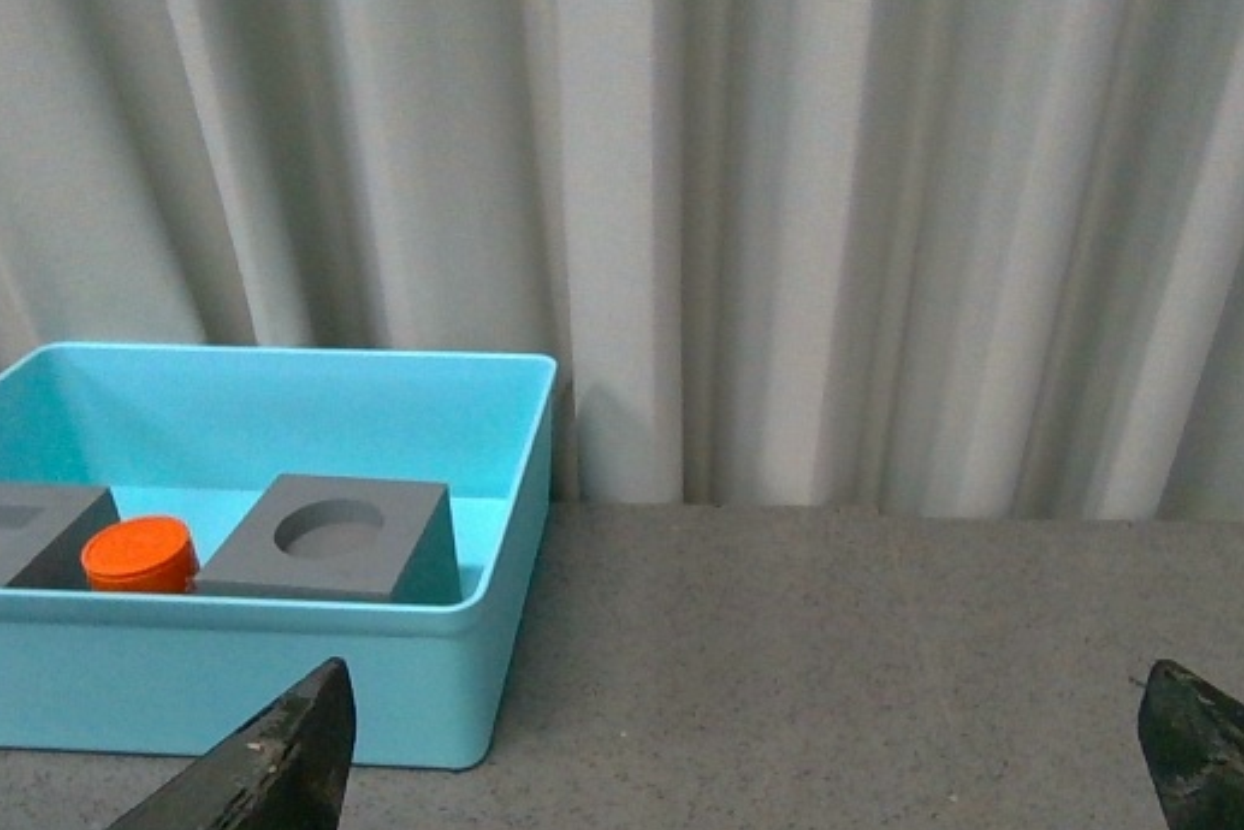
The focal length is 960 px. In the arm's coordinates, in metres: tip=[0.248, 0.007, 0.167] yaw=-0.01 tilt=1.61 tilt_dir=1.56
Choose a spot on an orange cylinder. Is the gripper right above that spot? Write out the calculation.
Orange cylinder: at (138, 556)
Going straight down, the gripper lands: below the image
Error right in the image ~ -0.241 m
Error up in the image ~ 0.280 m
Image right, in the arm's axes = (cos(yaw), sin(yaw)) = (cos(-0.01), sin(-0.01)) = (1.000, -0.010)
Image up, in the arm's axes = (-sin(yaw), cos(yaw)) = (0.010, 1.000)
Move = error right * image right + error up * image up = -0.241 * (1.000, -0.010) + 0.280 * (0.010, 1.000) = (-0.238, 0.282) m
New position = tip + move = (0.248, 0.007) + (-0.238, 0.282) = (0.010, 0.289) m
Length of the move = sqrt((-0.238)**2 + 0.282**2) = 0.369 m
Lined up (within 0.02 m)? 0.369 >= 0.02, so no
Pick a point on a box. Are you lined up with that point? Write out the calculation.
Box: at (193, 677)
Going straight down, the gripper lands: below the image
Error right in the image ~ -0.203 m
Error up in the image ~ 0.234 m
Image right, in the arm's axes = (cos(yaw), sin(yaw)) = (cos(-0.01), sin(-0.01)) = (1.000, -0.010)
Image up, in the arm's axes = (-sin(yaw), cos(yaw)) = (0.010, 1.000)
Move = error right * image right + error up * image up = -0.203 * (1.000, -0.010) + 0.234 * (0.010, 1.000) = (-0.201, 0.236) m
New position = tip + move = (0.248, 0.007) + (-0.201, 0.236) = (0.047, 0.243) m
Length of the move = sqrt((-0.201)**2 + 0.236**2) = 0.310 m
Lined up (within 0.02 m)? 0.310 >= 0.02, so no
